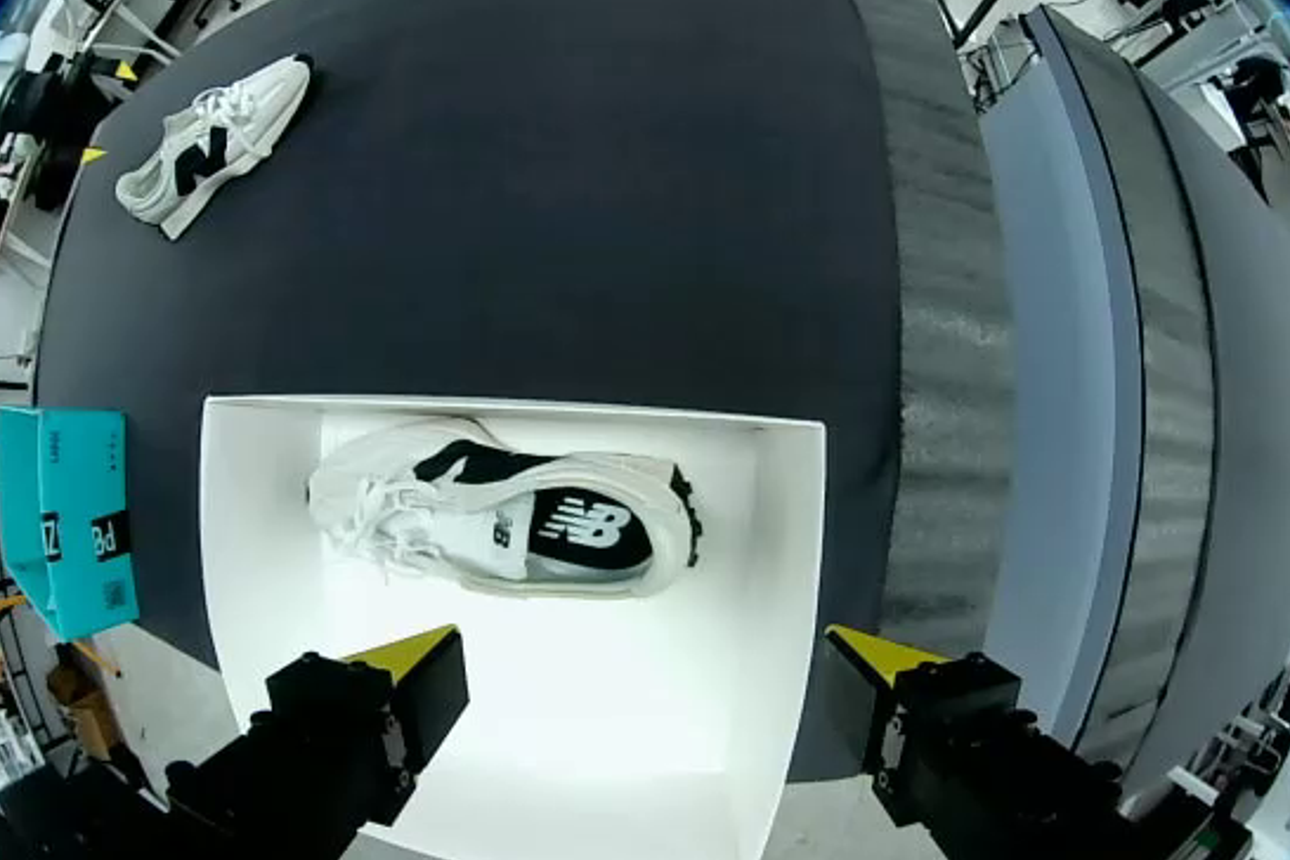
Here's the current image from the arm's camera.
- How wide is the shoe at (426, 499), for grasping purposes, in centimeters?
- 9 centimeters
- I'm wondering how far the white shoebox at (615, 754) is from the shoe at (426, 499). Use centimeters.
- 27 centimeters
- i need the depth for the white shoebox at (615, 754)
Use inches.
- 14 inches
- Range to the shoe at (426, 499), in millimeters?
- 288 millimeters
